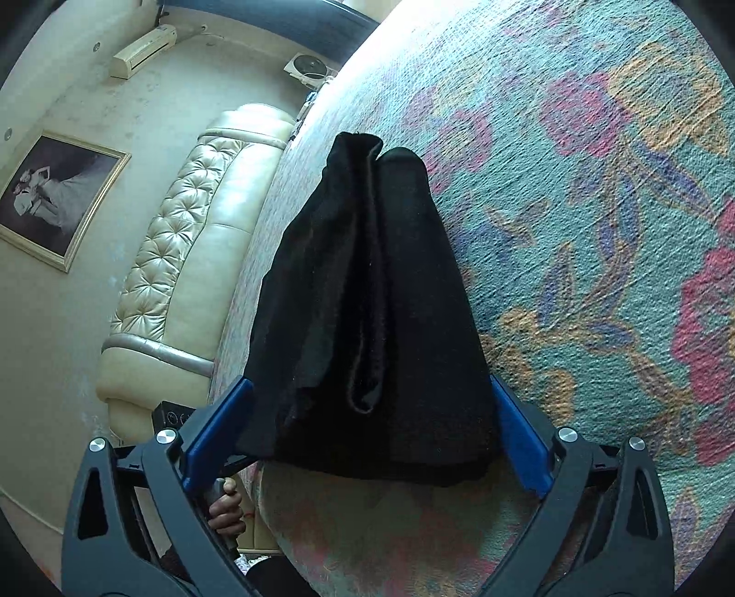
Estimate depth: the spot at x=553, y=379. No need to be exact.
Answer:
0.10 m
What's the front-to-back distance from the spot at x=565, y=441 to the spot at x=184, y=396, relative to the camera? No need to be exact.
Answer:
0.85 m
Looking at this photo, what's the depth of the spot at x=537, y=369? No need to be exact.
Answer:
0.11 m
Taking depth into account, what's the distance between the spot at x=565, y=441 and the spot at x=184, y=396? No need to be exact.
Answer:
1.22 m
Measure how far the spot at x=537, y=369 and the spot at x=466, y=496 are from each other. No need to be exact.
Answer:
0.07 m
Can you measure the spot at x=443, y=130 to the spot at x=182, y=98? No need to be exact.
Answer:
2.42 m
